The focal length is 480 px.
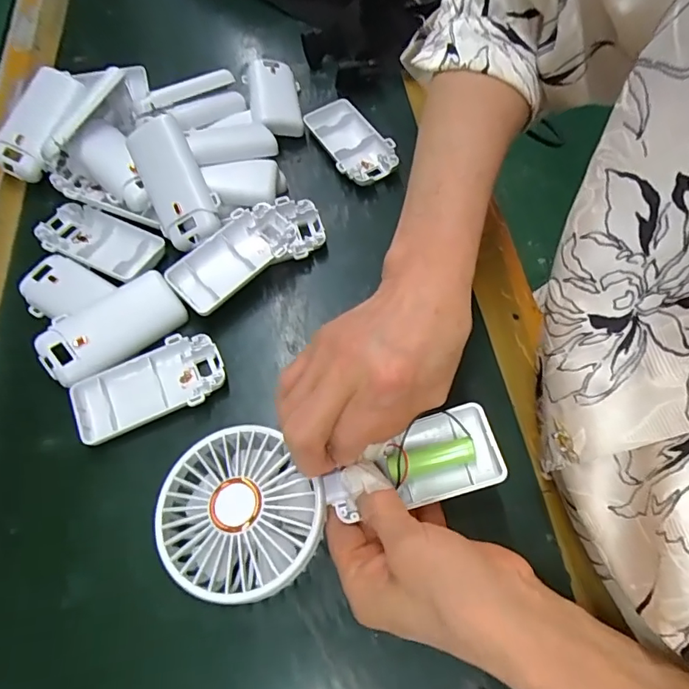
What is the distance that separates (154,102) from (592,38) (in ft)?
1.046

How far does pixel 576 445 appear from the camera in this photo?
0.233 meters

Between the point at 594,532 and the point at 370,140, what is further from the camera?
the point at 370,140

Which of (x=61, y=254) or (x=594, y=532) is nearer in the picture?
(x=594, y=532)

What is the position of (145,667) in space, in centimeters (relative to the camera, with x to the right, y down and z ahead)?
(-10.5, 17.1, 25.6)

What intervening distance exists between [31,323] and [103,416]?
0.352 ft

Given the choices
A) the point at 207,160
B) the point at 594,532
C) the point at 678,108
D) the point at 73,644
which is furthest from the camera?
the point at 207,160

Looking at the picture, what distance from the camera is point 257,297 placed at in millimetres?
355

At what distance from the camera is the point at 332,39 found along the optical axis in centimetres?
48.1

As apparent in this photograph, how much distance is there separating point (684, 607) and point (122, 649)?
268mm

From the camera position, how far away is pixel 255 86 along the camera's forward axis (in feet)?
1.536

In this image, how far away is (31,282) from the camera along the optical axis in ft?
1.154

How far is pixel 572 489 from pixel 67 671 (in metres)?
0.276

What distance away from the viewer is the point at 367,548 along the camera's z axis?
24.7cm

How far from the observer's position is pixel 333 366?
0.225 metres

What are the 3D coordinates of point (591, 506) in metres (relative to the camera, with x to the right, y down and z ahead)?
(0.118, 0.077, 0.231)

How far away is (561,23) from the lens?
0.249 m

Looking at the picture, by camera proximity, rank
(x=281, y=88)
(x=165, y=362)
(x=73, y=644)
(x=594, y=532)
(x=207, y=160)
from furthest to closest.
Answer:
(x=281, y=88) → (x=207, y=160) → (x=165, y=362) → (x=73, y=644) → (x=594, y=532)

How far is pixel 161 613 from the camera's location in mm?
270

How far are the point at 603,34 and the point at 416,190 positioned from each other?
4.97 inches

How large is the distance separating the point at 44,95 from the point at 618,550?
50.9cm

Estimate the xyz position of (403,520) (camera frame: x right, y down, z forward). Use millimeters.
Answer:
(27, 82, 226)

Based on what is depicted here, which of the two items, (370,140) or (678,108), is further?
(370,140)
